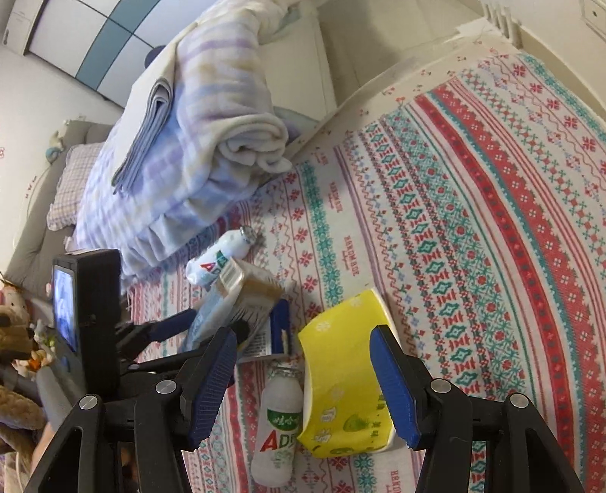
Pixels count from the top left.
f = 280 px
Question: Find the distance between the point at x=91, y=143 and the carton seen at x=235, y=296. [cm] Return JSON.
Answer: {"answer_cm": 227.4}

Question: How far into the scene is the carton seen at x=235, y=296, counting from the camera, in cm? Return JSON.
Answer: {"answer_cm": 22.3}

Question: Which one is less deep in the scene, the point at x=272, y=332 or the point at x=91, y=143? Return JSON.
Answer: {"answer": "point at x=272, y=332"}

Question: Guess how far the point at x=180, y=180 is from the lens. [cm] Return JSON.
Answer: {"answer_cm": 31.6}

Question: What's the distance to the point at x=381, y=447 from the camera position, in cm? Return JSON.
Answer: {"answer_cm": 17.3}

Question: So is the point at x=128, y=228 further from the camera than 88 centimeters, would you say? Return JSON.
Answer: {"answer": false}

Question: What's the z-distance of the point at x=446, y=275 from the camera, in cm? Return JSON.
Answer: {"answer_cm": 20.0}

